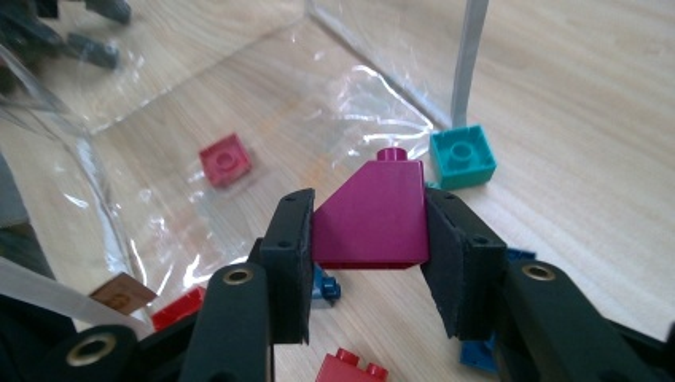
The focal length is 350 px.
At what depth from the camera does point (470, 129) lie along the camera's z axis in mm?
216

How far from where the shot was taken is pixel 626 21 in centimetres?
26.3

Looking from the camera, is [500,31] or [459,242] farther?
[500,31]

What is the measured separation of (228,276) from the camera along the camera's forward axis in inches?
2.72

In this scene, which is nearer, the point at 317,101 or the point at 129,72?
the point at 317,101

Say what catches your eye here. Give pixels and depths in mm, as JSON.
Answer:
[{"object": "purple block", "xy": [374, 215], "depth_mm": 98}]

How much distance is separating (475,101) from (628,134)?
0.315 feet

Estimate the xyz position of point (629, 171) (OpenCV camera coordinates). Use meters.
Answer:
(0.178, -0.012, 0.209)

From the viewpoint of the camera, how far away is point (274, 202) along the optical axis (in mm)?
240

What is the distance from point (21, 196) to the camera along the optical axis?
0.28m

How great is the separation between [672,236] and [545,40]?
0.538 feet

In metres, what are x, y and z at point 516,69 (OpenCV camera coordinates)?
(0.135, -0.092, 0.259)

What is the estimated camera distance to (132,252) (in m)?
0.24

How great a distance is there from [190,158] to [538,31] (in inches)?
11.58

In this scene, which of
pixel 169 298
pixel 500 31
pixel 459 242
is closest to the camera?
pixel 459 242

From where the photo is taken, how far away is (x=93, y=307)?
0.17 meters

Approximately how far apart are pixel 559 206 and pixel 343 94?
170 millimetres

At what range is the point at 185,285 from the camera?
8.76 inches
